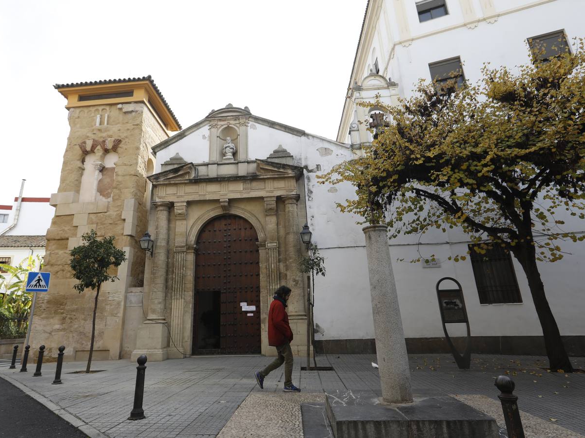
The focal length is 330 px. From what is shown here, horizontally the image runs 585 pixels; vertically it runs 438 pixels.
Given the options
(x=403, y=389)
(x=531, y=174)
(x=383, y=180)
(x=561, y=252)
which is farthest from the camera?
(x=561, y=252)

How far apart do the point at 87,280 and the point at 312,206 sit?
709 centimetres

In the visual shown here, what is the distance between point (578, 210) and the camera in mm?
9941

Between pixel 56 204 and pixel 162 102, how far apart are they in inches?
235

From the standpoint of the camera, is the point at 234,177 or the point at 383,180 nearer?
the point at 383,180

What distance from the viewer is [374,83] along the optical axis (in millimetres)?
13012

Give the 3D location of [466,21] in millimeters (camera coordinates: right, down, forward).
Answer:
(6775, -7722, 12849)

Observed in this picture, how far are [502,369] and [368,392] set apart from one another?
467 centimetres

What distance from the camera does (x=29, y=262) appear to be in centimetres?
1862

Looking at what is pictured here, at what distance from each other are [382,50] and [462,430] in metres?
15.1

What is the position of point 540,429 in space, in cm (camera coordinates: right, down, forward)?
(265, 225, 354)

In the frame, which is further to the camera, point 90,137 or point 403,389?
point 90,137

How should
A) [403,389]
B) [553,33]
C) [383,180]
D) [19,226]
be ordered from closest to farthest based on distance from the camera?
[403,389] < [383,180] < [553,33] < [19,226]

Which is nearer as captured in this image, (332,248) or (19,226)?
(332,248)

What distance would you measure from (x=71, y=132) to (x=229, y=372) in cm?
1164

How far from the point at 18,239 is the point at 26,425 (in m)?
31.2

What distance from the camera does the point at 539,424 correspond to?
3.70 meters

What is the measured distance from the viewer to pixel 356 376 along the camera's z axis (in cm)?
659

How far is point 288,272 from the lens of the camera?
1072cm

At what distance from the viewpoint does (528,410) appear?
4.27m

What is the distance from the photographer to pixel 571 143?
6323 mm

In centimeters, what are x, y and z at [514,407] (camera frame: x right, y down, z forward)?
(178, 151, 265)

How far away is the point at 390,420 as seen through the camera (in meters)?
3.12
